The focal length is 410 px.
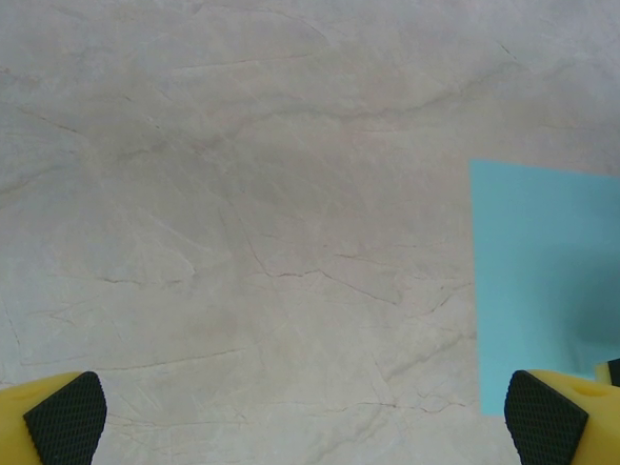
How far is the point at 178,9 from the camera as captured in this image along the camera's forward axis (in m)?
0.300

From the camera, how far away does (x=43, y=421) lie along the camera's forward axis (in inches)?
2.82

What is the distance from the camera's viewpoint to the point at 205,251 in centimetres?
26.8

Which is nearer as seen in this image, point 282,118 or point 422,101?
point 282,118

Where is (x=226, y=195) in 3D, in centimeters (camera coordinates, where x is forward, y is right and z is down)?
(27.9, -5.6, -2.5)

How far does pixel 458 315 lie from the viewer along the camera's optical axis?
0.298 m

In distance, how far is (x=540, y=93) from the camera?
358mm

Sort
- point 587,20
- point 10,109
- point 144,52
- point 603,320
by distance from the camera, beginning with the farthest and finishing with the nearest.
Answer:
point 587,20 → point 603,320 → point 144,52 → point 10,109

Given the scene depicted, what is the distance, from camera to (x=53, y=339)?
238mm

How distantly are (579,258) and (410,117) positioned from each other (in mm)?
176

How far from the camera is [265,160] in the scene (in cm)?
29.1

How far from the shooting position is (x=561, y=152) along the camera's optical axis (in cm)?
35.0

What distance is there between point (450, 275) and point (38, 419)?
27.7 centimetres

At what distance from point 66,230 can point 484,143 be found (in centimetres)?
31.1

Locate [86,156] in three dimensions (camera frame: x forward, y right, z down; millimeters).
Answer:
(264, -145, -50)

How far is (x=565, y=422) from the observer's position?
0.244 ft

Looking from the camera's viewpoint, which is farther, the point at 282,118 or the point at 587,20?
the point at 587,20

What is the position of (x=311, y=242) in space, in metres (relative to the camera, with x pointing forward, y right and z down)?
(0.285, 0.001, 0.007)

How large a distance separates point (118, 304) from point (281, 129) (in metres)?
0.160

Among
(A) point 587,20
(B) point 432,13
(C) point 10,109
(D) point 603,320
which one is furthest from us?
(A) point 587,20

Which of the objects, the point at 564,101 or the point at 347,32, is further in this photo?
the point at 564,101

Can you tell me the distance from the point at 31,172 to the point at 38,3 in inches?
4.78
